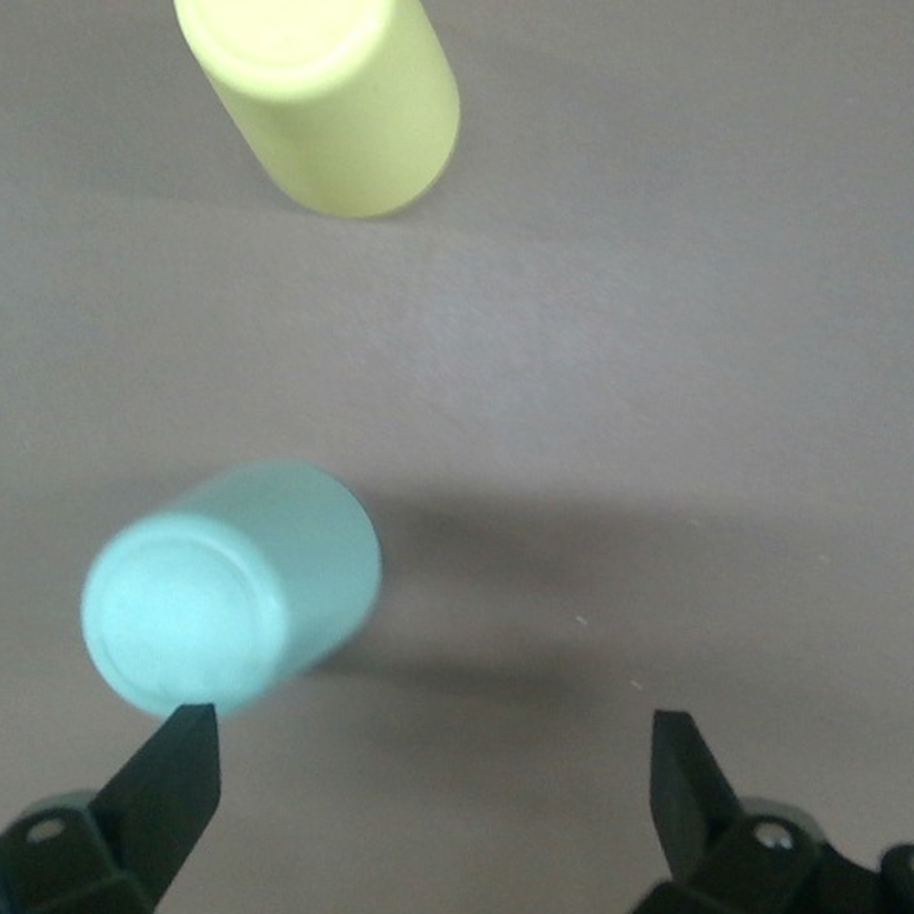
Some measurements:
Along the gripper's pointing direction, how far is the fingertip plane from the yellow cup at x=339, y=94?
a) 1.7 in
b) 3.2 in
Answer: a) 1.7 in
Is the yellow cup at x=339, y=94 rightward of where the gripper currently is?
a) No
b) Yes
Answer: a) No
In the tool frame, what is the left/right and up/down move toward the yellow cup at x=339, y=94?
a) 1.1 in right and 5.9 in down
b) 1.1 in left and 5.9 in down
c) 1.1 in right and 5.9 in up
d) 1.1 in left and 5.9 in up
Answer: d) 1.1 in left and 5.9 in up
